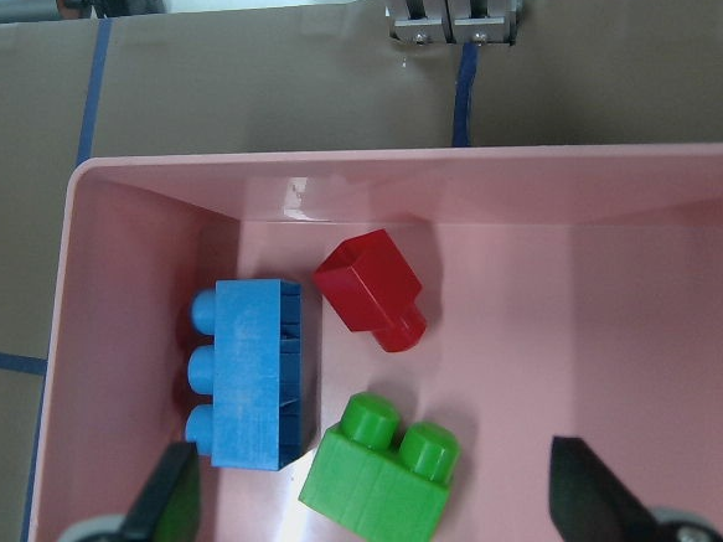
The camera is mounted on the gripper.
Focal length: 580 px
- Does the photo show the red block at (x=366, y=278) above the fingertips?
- Yes
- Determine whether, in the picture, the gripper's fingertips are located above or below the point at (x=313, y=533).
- Above
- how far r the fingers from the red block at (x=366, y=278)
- Around 5.2 inches
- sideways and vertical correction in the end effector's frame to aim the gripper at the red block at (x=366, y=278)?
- Right 0.3 inches / up 1.1 inches
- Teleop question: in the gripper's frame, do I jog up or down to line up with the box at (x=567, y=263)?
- Up
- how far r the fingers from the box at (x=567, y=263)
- Around 6.9 inches
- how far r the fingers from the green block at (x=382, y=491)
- Around 4.7 inches
